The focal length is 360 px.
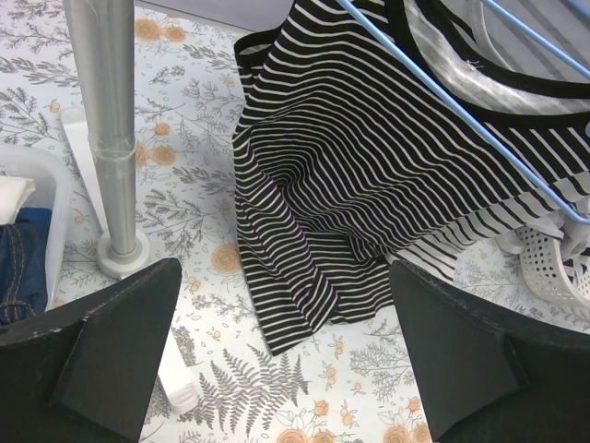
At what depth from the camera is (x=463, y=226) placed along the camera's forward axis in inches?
18.26

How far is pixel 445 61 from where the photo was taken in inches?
10.40

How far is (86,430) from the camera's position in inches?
3.30

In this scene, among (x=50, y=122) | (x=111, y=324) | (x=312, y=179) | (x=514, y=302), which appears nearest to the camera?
(x=111, y=324)

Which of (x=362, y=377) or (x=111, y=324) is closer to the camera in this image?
(x=111, y=324)

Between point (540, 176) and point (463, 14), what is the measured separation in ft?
0.498

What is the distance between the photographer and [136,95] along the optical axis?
1.598ft

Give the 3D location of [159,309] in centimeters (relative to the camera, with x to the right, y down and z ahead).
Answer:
(-4.6, 3.0, 12.8)

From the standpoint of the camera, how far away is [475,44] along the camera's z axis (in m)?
0.300

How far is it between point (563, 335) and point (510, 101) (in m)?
0.247

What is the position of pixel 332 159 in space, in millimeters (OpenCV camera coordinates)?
(47, -69, 381)

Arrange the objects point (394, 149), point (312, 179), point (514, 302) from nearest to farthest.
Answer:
point (394, 149) < point (312, 179) < point (514, 302)

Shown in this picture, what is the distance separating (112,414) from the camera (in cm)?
9.5

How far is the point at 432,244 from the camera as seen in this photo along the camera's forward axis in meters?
0.525

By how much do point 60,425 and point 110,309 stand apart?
0.090 ft

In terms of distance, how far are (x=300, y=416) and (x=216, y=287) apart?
18.8 cm

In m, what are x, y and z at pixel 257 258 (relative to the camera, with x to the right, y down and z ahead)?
(-0.038, 0.043, 0.456)

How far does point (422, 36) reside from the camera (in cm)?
25.6

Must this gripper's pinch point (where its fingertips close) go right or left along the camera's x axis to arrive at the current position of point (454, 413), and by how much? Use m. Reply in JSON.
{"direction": "right", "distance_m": 0.045}

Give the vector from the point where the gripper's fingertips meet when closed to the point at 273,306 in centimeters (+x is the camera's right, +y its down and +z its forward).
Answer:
(-1.7, 8.5, 30.8)

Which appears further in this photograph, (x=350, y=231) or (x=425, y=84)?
(x=350, y=231)

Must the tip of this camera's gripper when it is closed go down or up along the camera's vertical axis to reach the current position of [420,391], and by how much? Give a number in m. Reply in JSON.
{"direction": "down", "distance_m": 0.037}

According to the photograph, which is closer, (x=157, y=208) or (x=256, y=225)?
(x=256, y=225)

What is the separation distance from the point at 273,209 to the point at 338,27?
0.194 metres

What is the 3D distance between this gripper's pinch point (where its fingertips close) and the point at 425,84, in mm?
204

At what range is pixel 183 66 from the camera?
52.4 centimetres

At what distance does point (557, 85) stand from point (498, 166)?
73 mm
